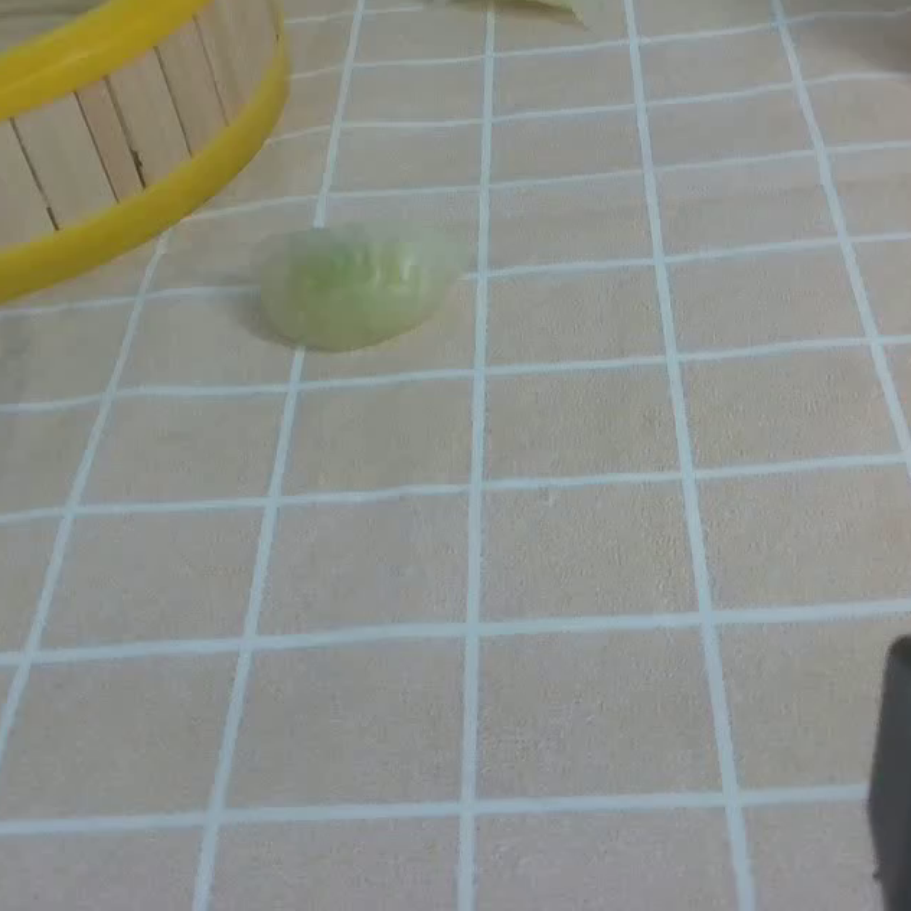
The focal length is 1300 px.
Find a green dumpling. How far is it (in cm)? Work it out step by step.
Location: (355, 278)
Edges: (261, 295), (458, 279)
Span in the image = √((458 − 261)² + (295 − 279)²) = 198 px
True span ≈ 5.4 cm
Depth = focal length × true span / span in the image = 1300 × 5.4 / 198 = 35.5 cm
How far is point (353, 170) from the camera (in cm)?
40.0
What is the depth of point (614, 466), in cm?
29.9
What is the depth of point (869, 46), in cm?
41.0
